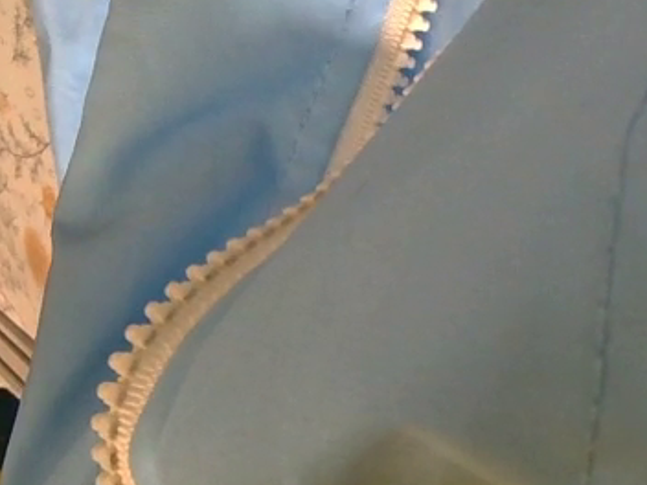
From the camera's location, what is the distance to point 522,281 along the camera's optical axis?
0.081 meters

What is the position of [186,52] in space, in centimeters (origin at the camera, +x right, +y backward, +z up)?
(-2.5, -13.5, 3.4)

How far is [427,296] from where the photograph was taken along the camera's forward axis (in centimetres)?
8.2

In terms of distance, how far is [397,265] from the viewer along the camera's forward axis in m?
0.084

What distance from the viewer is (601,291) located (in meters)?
0.081

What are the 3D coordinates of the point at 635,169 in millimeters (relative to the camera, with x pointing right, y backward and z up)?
(36, -81, 8)

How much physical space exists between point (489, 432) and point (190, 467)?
0.123ft

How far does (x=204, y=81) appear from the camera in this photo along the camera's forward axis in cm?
13.5

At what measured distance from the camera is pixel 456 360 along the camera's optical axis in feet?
0.262

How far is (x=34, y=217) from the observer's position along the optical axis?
0.433 m

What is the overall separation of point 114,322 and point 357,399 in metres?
0.056

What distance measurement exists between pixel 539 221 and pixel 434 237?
0.040ft

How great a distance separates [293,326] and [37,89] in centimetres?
33.7

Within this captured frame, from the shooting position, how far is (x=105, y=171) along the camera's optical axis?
128mm

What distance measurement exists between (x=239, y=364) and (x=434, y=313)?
2.6 cm

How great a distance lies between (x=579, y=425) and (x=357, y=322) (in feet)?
0.094

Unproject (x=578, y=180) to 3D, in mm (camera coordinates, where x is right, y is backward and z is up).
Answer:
(30, -82, 7)

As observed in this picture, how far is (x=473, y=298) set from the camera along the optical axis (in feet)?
0.266
